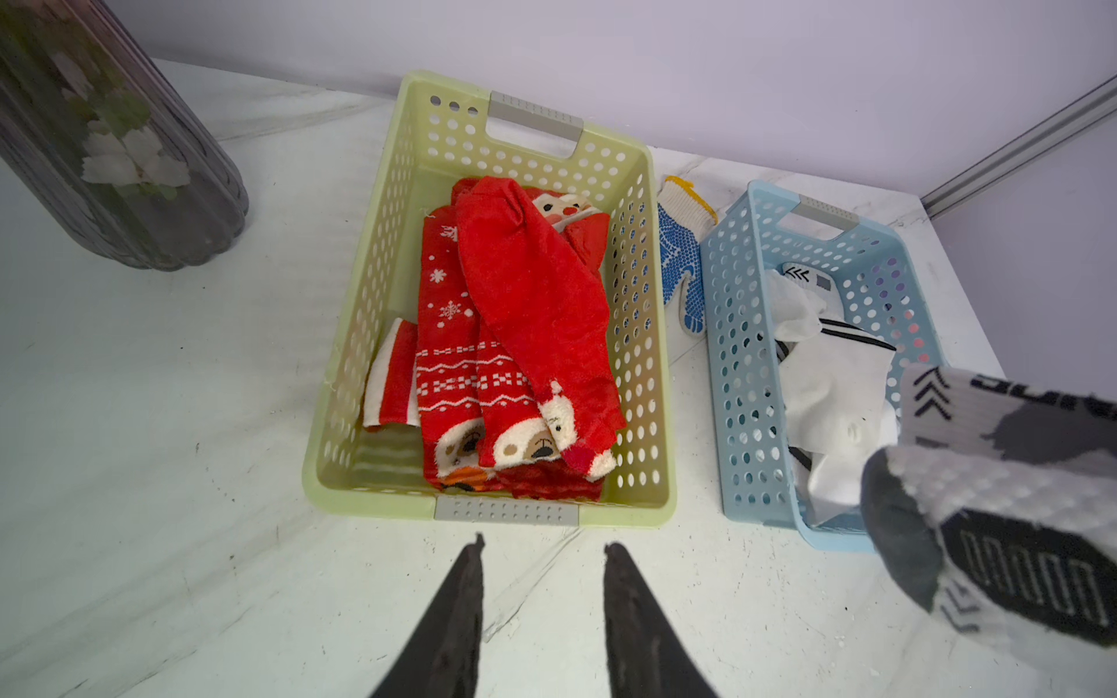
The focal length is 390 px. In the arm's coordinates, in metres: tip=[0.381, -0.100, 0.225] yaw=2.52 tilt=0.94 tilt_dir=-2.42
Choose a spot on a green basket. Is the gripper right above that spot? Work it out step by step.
Green basket: at (507, 510)
Spot straight below the gripper: (464, 549)
Offset right in the picture: about 0.012 m
Offset up in the picture: about 0.020 m
Picture right, in the arm's axes = (cos(yaw), sin(yaw)) = (cos(2.52), sin(2.52)) = (-0.813, 0.582)
Picture up, in the arm's axes = (-sin(yaw), cos(yaw)) = (-0.582, -0.813)
Move = offset right * picture right + offset up * picture up = 0.012 * (-0.813, 0.582) + 0.020 * (-0.582, -0.813) = (-0.021, -0.009) m
Goal = tip + move = (0.381, -0.100) + (-0.021, -0.009) = (0.360, -0.109) m
Distance to move = sqrt((-0.021)^2 + (-0.009)^2) = 0.023 m
Lined up (within 0.02 m)? 0.023 >= 0.02, so no
